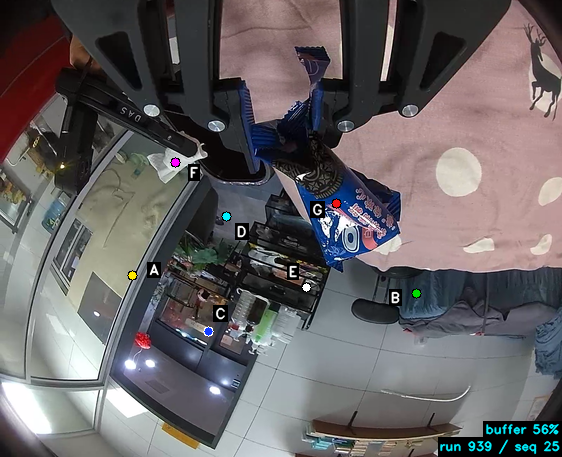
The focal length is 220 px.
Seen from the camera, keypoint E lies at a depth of 82.6 cm.
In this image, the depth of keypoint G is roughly 9.2 cm.
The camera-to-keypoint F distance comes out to 22.5 cm.
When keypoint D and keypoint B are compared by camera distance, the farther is keypoint D.
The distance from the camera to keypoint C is 392.9 cm.
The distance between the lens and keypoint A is 134.6 cm.
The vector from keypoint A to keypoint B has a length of 188.9 cm.
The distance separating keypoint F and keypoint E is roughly 72.4 cm.
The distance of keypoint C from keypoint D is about 275.9 cm.
